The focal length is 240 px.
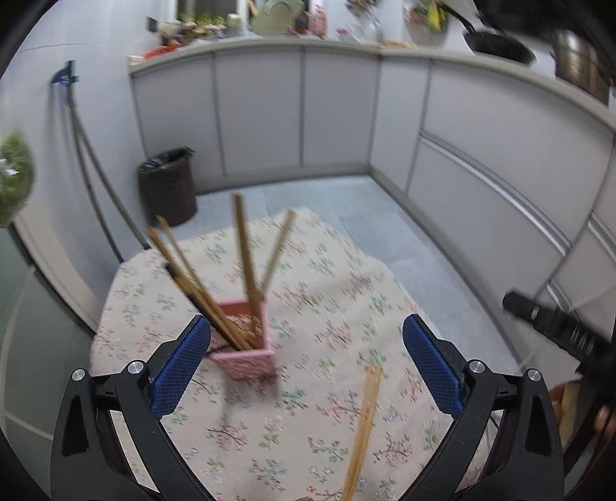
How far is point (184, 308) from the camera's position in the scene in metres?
0.367

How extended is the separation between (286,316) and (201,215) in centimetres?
86.2

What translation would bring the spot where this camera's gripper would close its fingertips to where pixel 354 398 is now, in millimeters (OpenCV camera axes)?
(64, 166, 146)

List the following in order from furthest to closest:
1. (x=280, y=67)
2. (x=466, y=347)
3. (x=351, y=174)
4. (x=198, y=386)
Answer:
1. (x=351, y=174)
2. (x=280, y=67)
3. (x=466, y=347)
4. (x=198, y=386)

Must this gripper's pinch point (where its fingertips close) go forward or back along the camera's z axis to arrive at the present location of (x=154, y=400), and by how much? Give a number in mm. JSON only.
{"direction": "back", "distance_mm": 77}

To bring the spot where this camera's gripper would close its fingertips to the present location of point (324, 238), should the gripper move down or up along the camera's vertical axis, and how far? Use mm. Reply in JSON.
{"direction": "up", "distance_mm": 64}

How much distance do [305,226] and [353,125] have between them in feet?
2.938

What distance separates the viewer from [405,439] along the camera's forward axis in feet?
0.736

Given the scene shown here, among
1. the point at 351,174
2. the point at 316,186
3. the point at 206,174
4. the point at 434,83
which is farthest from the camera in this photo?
the point at 351,174

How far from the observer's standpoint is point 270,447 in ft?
0.732

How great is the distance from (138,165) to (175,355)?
1.147 meters

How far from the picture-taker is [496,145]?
0.493 metres

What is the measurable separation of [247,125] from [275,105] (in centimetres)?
16.7

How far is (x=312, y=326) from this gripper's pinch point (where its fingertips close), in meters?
0.248

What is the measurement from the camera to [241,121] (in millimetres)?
972

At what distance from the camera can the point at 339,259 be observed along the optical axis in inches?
18.06

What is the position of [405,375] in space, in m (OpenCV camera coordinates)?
(0.146, 0.183, 0.297)

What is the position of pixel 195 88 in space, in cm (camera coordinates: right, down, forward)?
(-50.8, -73.5, 78.8)

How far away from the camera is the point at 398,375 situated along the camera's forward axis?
29.7 cm

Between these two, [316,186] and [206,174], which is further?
[316,186]

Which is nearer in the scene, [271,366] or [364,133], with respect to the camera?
[271,366]

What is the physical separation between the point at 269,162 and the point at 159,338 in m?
1.045

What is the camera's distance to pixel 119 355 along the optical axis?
0.931ft

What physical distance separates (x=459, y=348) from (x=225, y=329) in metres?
0.678

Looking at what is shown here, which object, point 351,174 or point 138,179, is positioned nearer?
point 138,179

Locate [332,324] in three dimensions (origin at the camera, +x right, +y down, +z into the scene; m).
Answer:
(0.039, 0.116, 0.367)

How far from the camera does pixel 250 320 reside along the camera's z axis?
27.5 cm
